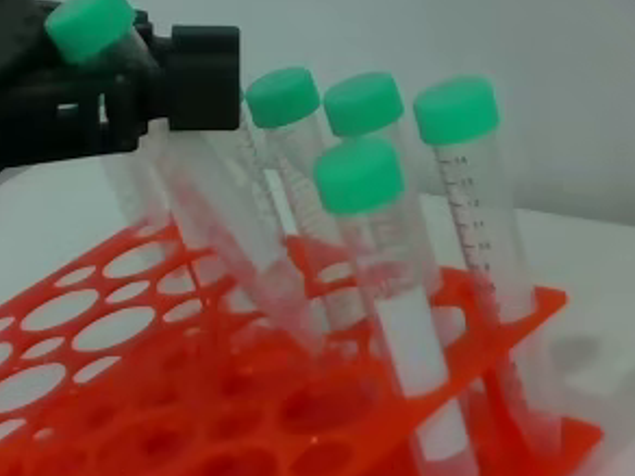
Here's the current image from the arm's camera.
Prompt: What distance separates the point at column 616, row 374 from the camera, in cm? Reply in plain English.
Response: Seen from the camera, the point at column 616, row 374 lies at a depth of 43.1 centimetres.

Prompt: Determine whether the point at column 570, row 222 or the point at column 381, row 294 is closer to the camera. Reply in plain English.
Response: In this photo, of the point at column 570, row 222 and the point at column 381, row 294, the one closer to the camera is the point at column 381, row 294.

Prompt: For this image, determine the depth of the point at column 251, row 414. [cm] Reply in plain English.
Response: The depth of the point at column 251, row 414 is 36.5 centimetres.

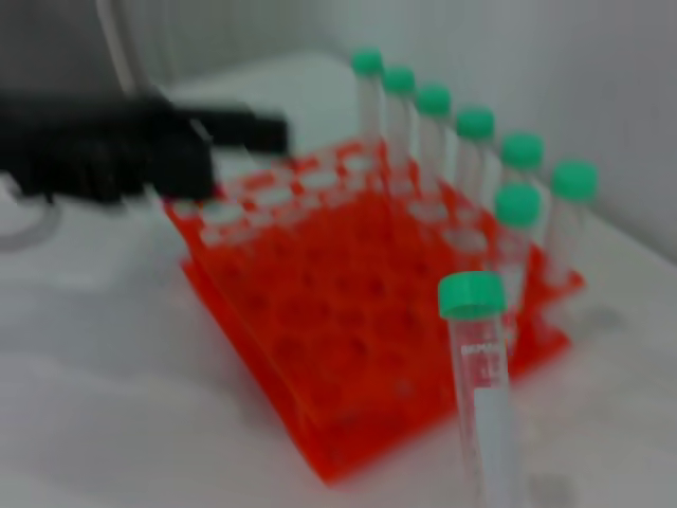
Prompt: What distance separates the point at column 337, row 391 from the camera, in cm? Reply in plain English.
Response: Seen from the camera, the point at column 337, row 391 lies at a depth of 30.9 centimetres.

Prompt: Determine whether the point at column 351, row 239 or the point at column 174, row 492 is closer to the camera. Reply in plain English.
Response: In this photo, of the point at column 351, row 239 and the point at column 174, row 492, the one closer to the camera is the point at column 174, row 492.

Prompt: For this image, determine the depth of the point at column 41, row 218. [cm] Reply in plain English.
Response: The depth of the point at column 41, row 218 is 51.3 centimetres.

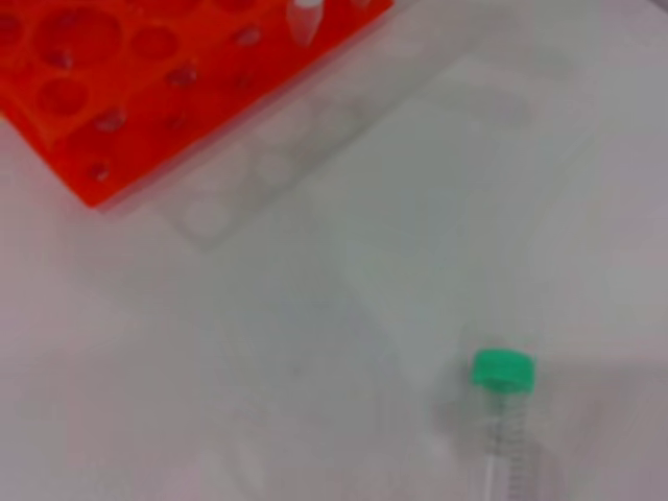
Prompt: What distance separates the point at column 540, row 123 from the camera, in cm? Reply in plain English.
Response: Seen from the camera, the point at column 540, row 123 lies at a depth of 31.0 centimetres.

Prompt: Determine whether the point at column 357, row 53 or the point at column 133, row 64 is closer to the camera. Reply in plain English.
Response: In this photo, of the point at column 357, row 53 and the point at column 133, row 64, the one closer to the camera is the point at column 133, row 64.

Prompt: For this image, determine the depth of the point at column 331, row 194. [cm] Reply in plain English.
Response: The depth of the point at column 331, row 194 is 27.7 centimetres.

